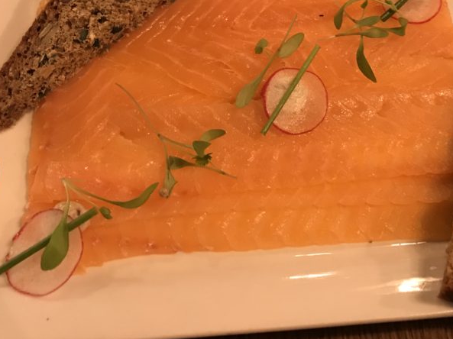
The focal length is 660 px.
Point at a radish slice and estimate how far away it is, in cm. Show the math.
Location: (33, 265)
Edge pixels: (30, 295), (57, 208)
Size in the image = √((57 − 30)² + (295 − 208)²) = 91 px
Physical size ≈ 3.5 cm
Distance from the camera = focal length × physical size ÷ size in the image = 660 × 3.5 ÷ 91 = 25.4 cm
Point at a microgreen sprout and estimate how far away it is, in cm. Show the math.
Location: (277, 53)
Edge pixels: (235, 105), (296, 17)
Size in the image = √((296 − 235)² + (105 − 17)²) = 107 px
Physical size ≈ 4.8 cm
Distance from the camera = focal length × physical size ÷ size in the image = 660 × 4.8 ÷ 107 = 29.6 cm
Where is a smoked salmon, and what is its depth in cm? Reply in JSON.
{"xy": [273, 172], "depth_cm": 27.8}
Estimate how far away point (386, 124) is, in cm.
28.9
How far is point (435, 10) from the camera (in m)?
0.325
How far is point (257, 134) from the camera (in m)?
0.284
